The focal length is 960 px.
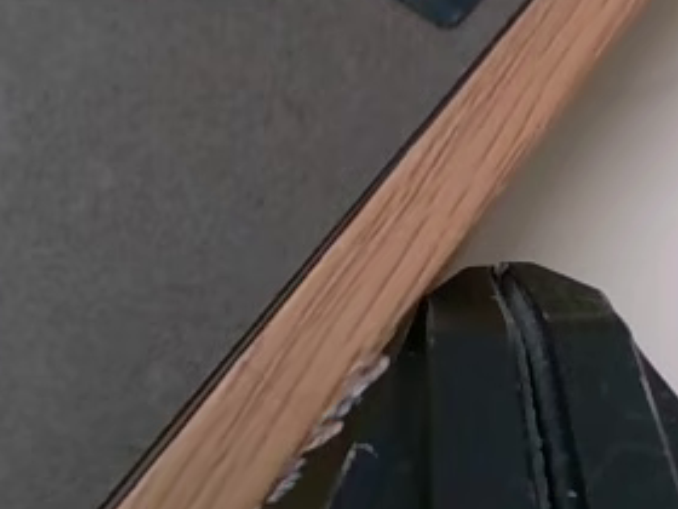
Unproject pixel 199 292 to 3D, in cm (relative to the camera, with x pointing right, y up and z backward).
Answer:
(-1.3, -0.3, -8.9)

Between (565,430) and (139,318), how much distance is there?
0.040 meters

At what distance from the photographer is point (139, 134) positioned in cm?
9.4

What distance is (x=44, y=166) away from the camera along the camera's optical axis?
0.092 metres

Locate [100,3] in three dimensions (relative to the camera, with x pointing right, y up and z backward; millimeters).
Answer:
(-24, 26, -99)

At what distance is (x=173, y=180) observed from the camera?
9.3 cm

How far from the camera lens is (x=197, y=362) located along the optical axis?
0.087 meters

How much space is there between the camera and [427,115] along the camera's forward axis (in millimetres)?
96

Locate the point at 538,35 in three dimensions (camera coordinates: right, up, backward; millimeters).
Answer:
(21, 23, -97)

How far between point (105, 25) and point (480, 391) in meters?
0.055

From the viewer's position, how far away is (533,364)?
0.073 metres

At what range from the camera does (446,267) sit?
90 millimetres

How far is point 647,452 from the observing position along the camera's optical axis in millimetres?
65

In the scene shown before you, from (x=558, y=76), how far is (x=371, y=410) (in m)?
0.043

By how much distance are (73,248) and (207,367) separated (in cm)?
1.7

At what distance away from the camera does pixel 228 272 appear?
90mm
